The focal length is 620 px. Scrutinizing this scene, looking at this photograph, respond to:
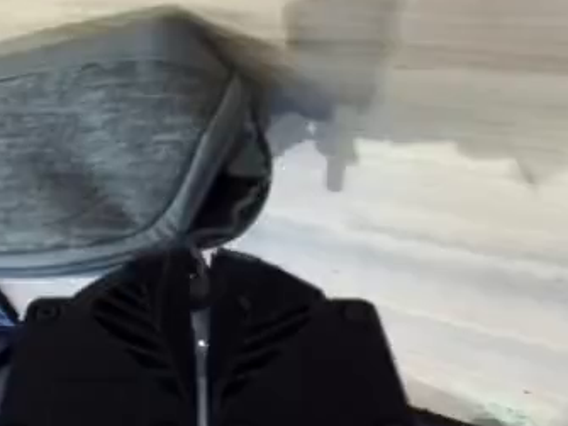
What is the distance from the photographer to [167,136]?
210mm

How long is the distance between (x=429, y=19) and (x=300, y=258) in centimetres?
14.7

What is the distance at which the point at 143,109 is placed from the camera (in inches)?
8.45

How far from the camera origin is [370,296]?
32.0 centimetres

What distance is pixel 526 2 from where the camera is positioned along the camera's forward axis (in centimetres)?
19.0

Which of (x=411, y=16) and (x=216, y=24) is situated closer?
(x=411, y=16)

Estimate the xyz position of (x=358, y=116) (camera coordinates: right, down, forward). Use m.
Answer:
(0.027, -0.036, 0.240)

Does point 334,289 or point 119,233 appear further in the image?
point 334,289

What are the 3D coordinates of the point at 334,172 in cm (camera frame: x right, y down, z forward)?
(2.0, -1.7, 26.5)

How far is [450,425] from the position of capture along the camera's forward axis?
0.38m

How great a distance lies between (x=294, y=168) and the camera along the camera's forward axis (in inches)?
10.73

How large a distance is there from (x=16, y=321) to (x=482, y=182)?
0.44 meters

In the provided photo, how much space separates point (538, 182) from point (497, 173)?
0.045 ft

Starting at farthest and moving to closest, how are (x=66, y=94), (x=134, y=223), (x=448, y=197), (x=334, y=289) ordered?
(x=334, y=289), (x=448, y=197), (x=66, y=94), (x=134, y=223)

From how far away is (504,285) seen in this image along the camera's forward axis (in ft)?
0.92

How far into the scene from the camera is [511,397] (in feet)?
1.12

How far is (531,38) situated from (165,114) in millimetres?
116

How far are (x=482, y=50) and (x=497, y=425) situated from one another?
24.3 cm

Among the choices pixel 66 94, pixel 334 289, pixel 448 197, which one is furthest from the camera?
pixel 334 289

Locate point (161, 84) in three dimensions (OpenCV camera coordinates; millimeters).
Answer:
(-43, -46, 217)

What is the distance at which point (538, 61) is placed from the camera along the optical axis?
202 millimetres

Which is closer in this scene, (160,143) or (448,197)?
(160,143)

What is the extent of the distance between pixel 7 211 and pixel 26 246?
18 mm
